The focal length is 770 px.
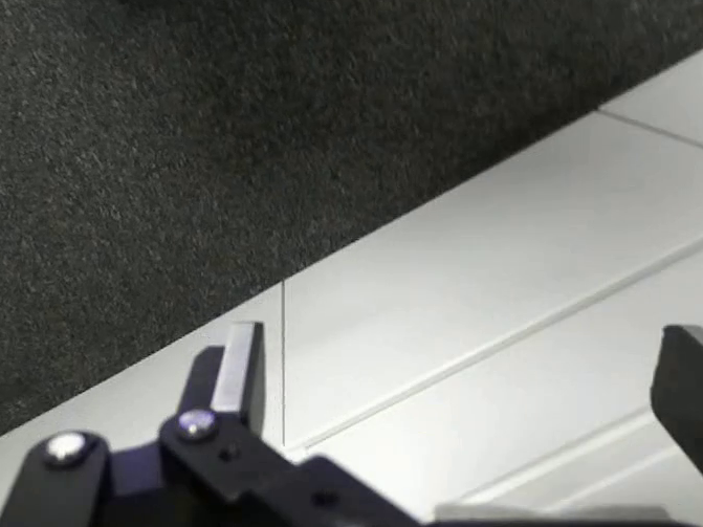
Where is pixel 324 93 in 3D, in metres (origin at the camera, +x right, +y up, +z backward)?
(-0.046, 0.284, -1.280)

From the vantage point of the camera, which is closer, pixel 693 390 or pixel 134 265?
pixel 693 390

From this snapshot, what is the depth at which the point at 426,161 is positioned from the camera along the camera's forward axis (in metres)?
1.334

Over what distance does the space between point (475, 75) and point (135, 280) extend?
691 millimetres

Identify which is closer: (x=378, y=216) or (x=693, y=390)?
(x=693, y=390)

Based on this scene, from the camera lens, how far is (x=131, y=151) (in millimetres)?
1283

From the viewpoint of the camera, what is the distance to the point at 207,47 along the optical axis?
1.235 meters

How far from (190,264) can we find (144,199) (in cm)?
14.1

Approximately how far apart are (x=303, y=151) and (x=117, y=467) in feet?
3.998

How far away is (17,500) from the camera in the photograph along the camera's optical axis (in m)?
0.096

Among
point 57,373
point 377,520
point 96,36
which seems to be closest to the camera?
point 377,520

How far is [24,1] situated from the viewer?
118.5 cm

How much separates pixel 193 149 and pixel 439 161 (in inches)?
16.66

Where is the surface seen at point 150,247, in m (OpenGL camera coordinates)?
(-0.356, 0.028, -1.346)

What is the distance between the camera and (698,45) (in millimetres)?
1308

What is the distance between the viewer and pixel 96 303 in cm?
137.6

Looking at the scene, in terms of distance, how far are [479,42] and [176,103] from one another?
0.511m

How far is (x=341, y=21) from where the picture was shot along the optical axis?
1.243m

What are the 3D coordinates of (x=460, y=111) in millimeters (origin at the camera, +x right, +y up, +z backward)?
(185, 259, -1311)

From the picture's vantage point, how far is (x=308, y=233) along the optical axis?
1357mm

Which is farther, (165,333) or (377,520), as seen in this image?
(165,333)

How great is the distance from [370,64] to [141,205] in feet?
1.503

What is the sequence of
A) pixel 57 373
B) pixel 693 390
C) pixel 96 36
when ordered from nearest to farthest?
pixel 693 390
pixel 96 36
pixel 57 373
